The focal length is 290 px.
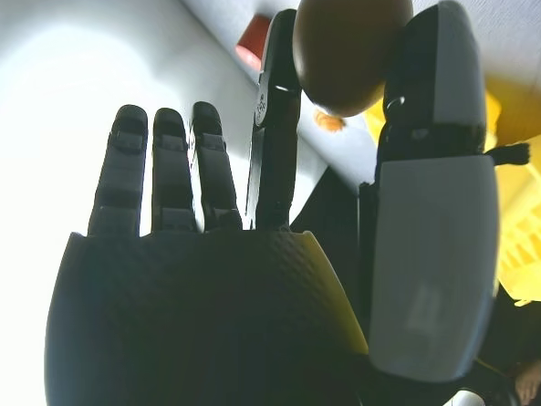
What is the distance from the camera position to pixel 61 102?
270 mm

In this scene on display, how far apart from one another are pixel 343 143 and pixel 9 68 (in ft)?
1.238

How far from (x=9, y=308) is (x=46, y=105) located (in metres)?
0.222

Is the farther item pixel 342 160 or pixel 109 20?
pixel 342 160

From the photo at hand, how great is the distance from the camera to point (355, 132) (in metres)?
0.349

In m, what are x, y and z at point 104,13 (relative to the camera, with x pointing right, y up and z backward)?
(-0.156, 0.179, -0.269)

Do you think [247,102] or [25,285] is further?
[247,102]

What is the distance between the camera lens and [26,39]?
0.240m

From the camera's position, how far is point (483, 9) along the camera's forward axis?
0.117m

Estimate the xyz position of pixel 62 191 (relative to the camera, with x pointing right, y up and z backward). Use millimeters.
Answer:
(-219, 12, -301)

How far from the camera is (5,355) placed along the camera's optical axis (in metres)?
0.311

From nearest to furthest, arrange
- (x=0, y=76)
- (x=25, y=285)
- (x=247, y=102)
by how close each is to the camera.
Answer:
1. (x=0, y=76)
2. (x=25, y=285)
3. (x=247, y=102)

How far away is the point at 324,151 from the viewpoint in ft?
1.778

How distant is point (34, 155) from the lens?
27.1 cm

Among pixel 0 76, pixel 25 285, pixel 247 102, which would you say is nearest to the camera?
pixel 0 76

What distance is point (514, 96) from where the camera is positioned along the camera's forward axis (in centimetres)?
14.6

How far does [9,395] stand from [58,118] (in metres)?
0.336

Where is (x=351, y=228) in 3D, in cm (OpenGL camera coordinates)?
(22.2, -7.0, -78.6)

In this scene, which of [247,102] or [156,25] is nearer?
[156,25]

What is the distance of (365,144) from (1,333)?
0.474 m

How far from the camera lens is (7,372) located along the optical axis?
31.7 cm

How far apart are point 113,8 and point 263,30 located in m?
0.155
